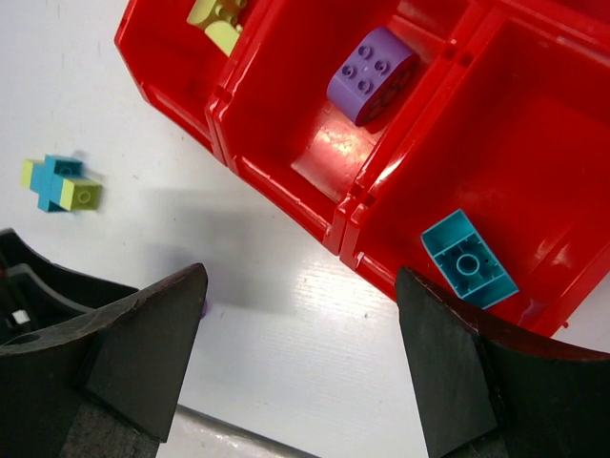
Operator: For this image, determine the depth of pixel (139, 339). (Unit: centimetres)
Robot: 9.5 cm
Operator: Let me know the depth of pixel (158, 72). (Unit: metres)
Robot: 0.331 m
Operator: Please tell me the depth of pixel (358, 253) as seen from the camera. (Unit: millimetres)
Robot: 254 mm
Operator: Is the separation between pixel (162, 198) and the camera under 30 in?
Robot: yes
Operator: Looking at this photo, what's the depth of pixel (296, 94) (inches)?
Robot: 11.8 in
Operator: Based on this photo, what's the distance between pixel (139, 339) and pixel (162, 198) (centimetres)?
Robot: 32.0 cm
